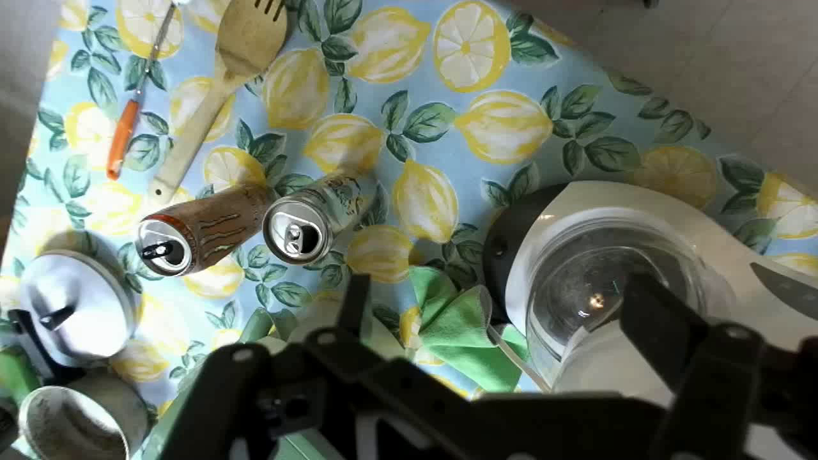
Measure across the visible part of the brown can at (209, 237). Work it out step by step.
Actual span ≈ 6.0 cm
Opposite edges: (196, 198), (218, 261)
Span in pixels = sqrt((218 - 196)^2 + (261 - 198)^2) = 67 px
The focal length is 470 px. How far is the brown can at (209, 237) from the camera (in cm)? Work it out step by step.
Depth = focal length * actual span / span in pixels = 470 * 6.0 / 67 = 42.1 cm
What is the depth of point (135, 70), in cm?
51.3
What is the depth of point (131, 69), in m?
0.513
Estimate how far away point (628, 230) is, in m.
0.405
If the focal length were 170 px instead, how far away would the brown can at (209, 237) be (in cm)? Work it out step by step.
Depth = focal length * actual span / span in pixels = 170 * 6.0 / 67 = 15.2 cm
